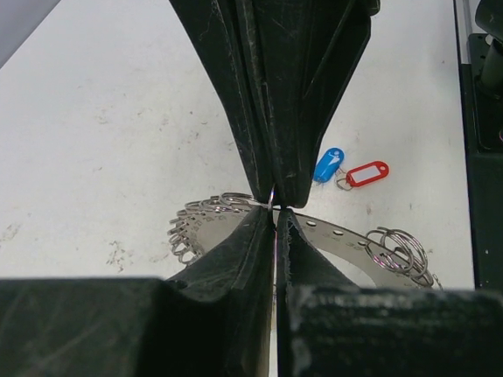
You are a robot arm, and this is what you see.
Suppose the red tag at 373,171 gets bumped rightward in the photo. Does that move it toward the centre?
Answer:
no
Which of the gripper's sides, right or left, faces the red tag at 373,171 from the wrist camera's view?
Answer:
right
